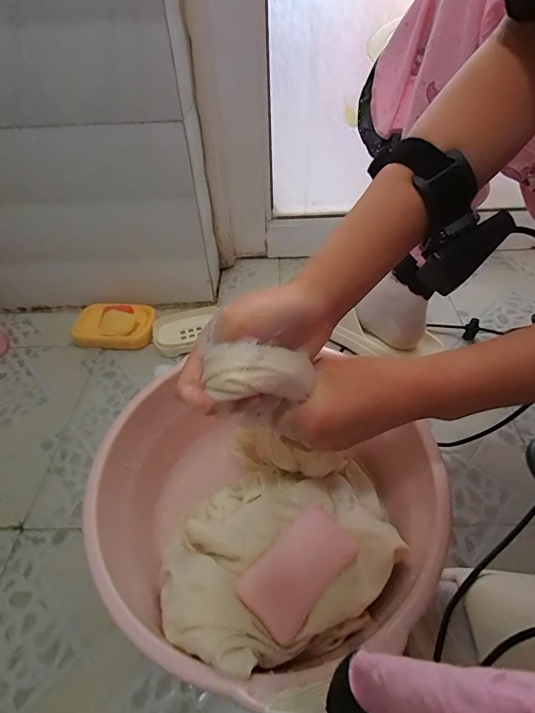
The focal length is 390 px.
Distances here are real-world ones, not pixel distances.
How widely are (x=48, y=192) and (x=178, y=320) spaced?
25.7 centimetres

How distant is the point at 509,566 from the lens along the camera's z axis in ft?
1.296

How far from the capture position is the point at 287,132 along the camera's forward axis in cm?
63.6

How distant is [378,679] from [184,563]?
236 millimetres

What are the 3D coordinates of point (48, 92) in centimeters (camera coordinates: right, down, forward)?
(-26.0, -31.3, 45.8)

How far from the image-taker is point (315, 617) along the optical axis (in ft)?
0.917

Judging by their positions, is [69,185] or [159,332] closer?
[69,185]

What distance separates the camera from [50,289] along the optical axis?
2.195 feet

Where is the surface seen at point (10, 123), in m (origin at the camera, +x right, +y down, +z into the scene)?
(-0.327, -0.297, 0.492)

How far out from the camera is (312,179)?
69.0 cm

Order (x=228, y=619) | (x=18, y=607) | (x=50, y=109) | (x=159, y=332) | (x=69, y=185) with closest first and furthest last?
(x=228, y=619), (x=18, y=607), (x=50, y=109), (x=69, y=185), (x=159, y=332)

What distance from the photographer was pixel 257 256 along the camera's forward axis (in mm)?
787

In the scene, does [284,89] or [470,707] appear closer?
[470,707]

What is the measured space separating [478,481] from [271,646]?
313mm

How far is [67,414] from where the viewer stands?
1.808 ft

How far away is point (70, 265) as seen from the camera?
24.87 inches

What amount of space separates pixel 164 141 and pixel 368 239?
15.31 inches

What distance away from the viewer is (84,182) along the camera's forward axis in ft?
1.796

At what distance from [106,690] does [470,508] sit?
0.403 meters

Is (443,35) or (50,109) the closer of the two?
(443,35)

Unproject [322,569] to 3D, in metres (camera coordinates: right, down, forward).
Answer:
(0.043, 0.168, 0.304)

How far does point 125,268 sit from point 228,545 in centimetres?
49.4

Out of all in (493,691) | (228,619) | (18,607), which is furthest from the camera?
(18,607)
